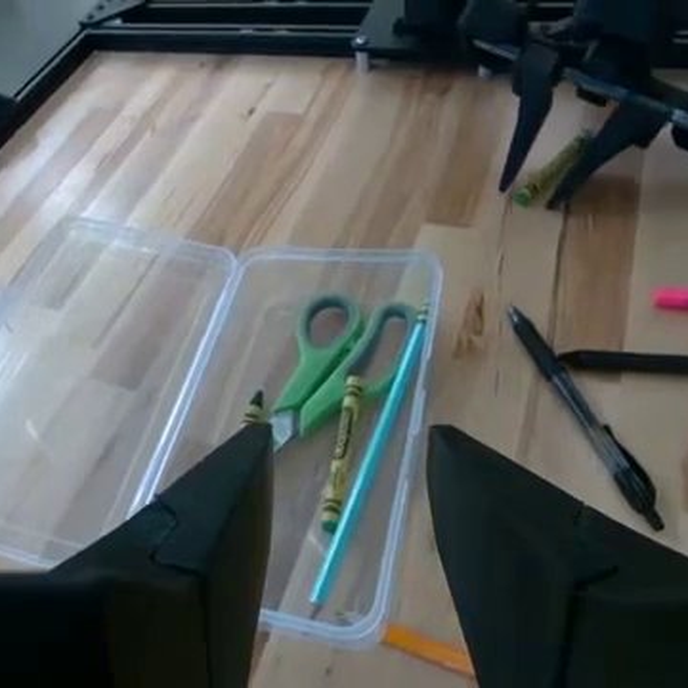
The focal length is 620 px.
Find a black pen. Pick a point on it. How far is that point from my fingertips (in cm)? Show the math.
Where the fingertips would meet: at (359, 457), depth ≈ 11.0 cm
Black pen: at (631, 478), depth ≈ 28.8 cm
Forward = object depth - fingertip depth = 28.8 - 11.0 = 17.8 cm
Right of the fingertips ≈ 14.4 cm
Down from the fingertips ≈ 4.1 cm
Total distance = √(forward² + right² + down²) = √(17.8² + 14.4² + 4.1²) = 23.3 cm
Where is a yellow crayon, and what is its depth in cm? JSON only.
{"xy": [551, 172], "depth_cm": 42.4}
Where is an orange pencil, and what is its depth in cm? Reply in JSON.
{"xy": [444, 656], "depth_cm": 26.1}
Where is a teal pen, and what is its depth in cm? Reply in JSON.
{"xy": [350, 515], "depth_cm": 30.0}
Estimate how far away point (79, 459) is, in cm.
35.7
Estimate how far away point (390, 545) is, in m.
0.294
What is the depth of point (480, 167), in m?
0.446
